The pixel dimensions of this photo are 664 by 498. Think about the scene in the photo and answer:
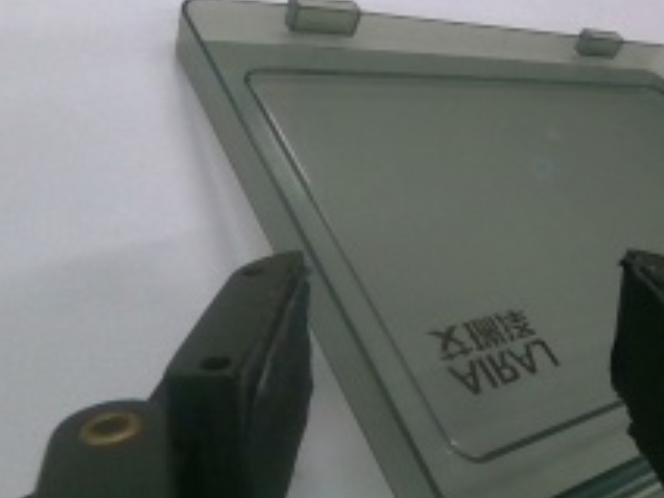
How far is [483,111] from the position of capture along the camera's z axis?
199mm

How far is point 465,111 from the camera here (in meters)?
0.20

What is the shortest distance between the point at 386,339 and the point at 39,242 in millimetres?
66

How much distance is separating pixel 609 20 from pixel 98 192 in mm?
226

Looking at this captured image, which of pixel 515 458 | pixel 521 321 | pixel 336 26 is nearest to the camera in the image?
pixel 515 458

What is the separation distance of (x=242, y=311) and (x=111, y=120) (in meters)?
0.09

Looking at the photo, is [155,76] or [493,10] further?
[493,10]

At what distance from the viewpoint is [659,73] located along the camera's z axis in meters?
0.26

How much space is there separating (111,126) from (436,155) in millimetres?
81

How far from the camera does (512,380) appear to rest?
14.1 cm

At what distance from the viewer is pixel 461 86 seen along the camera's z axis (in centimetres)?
20.1

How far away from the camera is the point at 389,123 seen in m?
0.18

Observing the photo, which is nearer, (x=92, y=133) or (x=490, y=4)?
(x=92, y=133)

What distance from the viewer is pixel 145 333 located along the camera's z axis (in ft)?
0.41

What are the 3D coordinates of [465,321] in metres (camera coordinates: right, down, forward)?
(0.030, 0.016, 0.147)

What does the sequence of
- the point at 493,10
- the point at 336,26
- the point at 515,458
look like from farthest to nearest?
the point at 493,10, the point at 336,26, the point at 515,458

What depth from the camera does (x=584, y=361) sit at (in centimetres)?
15.5

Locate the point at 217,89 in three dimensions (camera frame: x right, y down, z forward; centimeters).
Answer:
(-2.5, -3.5, 15.4)

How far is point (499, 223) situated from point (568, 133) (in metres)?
0.06

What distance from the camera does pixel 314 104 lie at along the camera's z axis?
0.566 feet

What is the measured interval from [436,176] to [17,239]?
0.10 meters

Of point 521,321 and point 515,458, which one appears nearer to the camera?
point 515,458

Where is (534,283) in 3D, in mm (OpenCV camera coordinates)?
(50, 9, 165)
